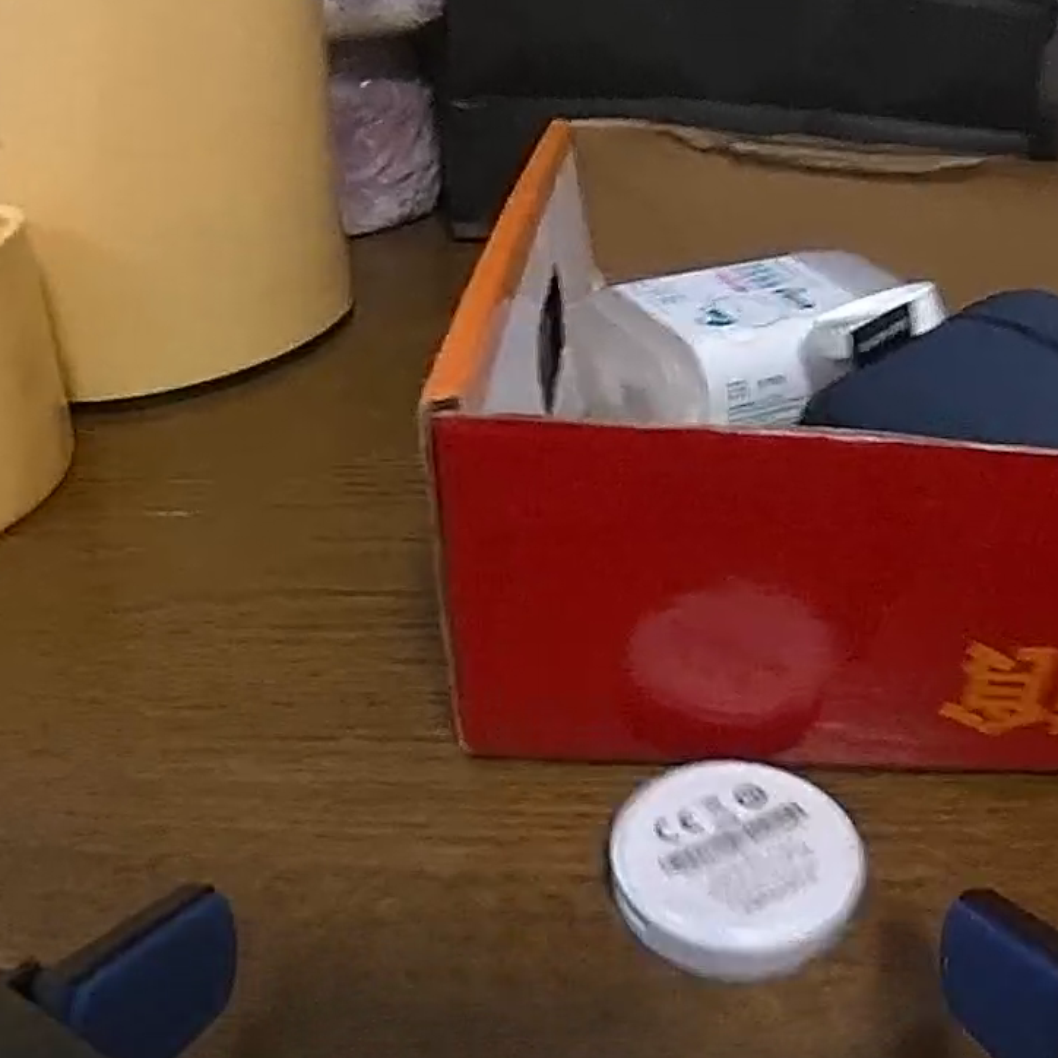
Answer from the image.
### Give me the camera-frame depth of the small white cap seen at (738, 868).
about 16.6 cm

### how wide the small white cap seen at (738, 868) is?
about 4.0 cm

